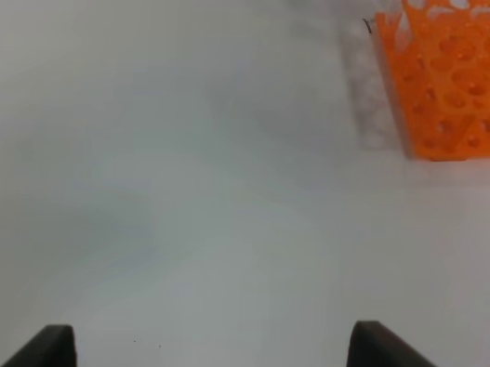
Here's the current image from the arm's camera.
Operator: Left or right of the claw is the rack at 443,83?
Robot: right
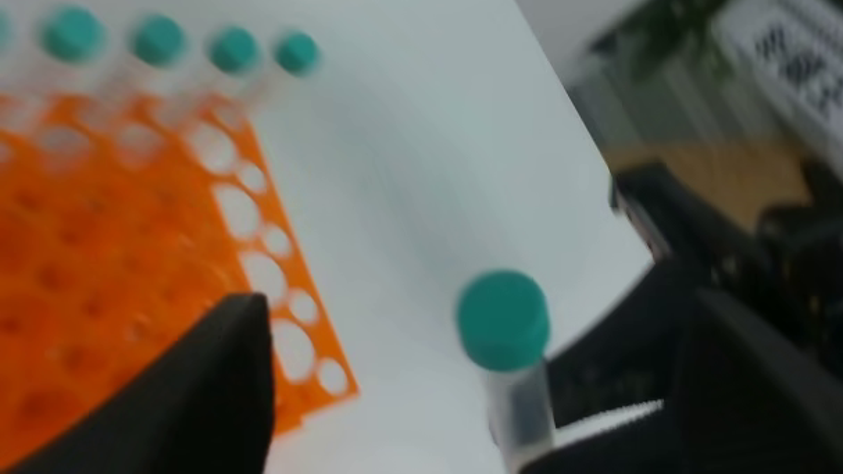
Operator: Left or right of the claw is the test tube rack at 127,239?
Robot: left
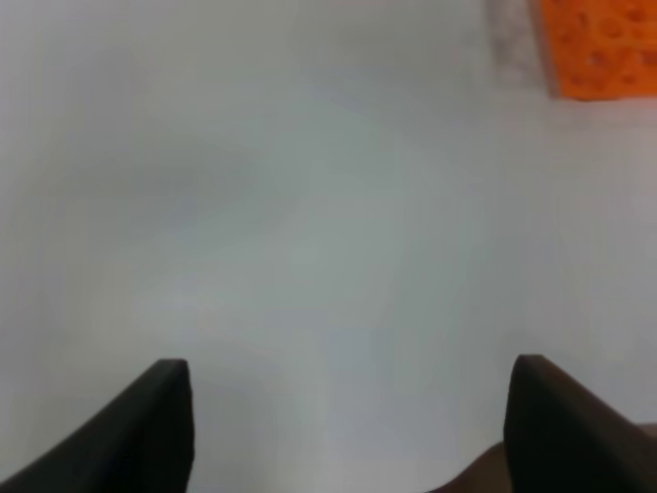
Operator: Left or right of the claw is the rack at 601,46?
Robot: right
